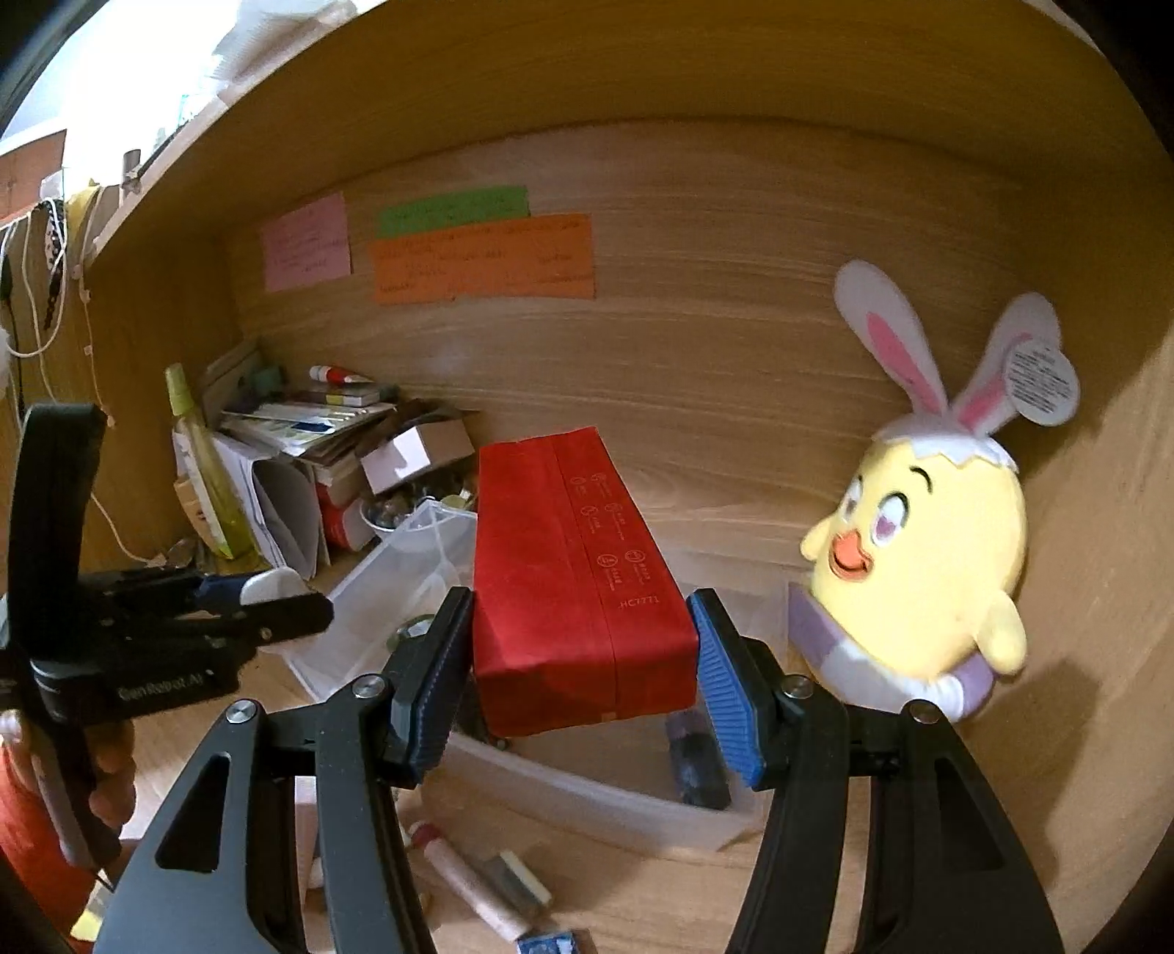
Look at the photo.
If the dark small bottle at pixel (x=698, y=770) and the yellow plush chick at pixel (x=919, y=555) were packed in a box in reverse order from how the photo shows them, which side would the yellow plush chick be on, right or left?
left
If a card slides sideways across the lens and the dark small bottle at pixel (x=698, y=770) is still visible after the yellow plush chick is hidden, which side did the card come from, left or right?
right
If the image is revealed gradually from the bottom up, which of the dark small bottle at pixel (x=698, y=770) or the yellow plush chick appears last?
the yellow plush chick
